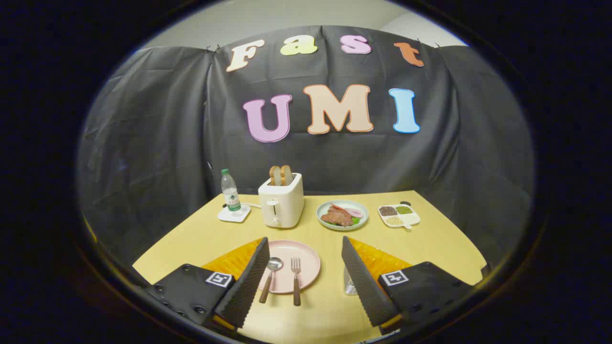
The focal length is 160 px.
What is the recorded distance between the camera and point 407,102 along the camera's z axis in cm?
66.9

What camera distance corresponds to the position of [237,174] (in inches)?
36.17

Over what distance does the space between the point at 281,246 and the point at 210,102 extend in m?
1.019

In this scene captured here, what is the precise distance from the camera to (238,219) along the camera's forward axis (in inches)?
22.66

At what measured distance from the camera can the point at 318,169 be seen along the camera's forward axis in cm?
86.4

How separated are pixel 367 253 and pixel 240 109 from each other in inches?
39.59

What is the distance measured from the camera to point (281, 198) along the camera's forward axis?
488mm

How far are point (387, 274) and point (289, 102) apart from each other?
908 millimetres

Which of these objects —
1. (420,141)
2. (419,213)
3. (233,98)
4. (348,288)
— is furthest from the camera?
(233,98)

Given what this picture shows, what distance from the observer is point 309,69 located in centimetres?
69.2

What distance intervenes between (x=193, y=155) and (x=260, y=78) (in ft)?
2.234

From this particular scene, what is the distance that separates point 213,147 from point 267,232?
2.318 feet

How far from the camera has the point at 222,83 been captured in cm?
72.8

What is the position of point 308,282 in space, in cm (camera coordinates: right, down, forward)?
(-0.2, 28.9, 30.0)

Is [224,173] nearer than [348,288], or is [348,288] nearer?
[348,288]

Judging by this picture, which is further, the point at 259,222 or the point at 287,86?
the point at 287,86

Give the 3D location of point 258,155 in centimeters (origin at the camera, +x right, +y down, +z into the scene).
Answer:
(-29.7, -15.7, 87.7)

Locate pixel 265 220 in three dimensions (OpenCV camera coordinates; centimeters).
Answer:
(-15.8, 17.4, 53.1)

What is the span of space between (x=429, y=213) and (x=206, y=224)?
967 mm

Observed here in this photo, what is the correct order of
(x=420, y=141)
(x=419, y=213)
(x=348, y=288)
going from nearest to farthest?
(x=348, y=288)
(x=419, y=213)
(x=420, y=141)

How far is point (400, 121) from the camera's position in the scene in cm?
71.5

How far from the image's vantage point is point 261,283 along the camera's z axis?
29.1cm
